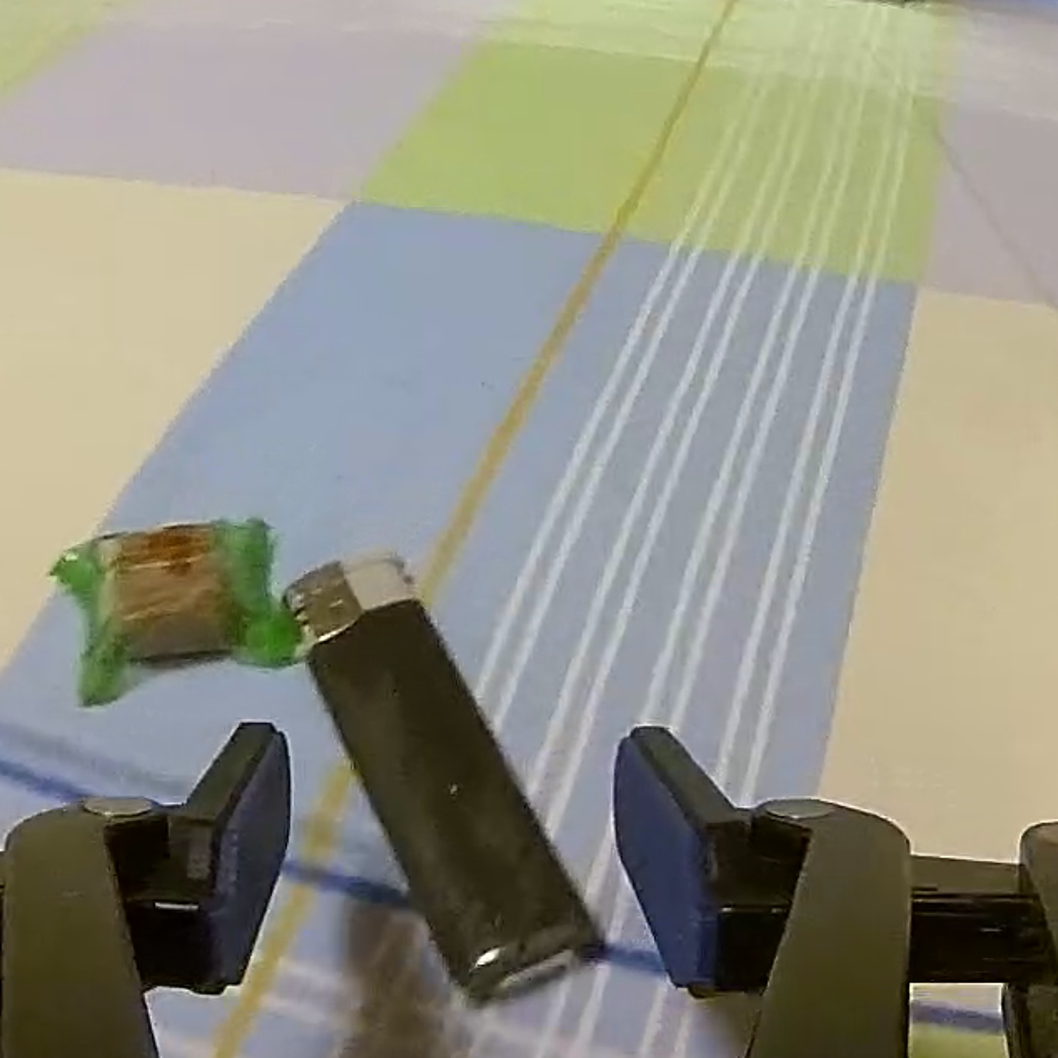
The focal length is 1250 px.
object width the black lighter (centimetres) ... 2
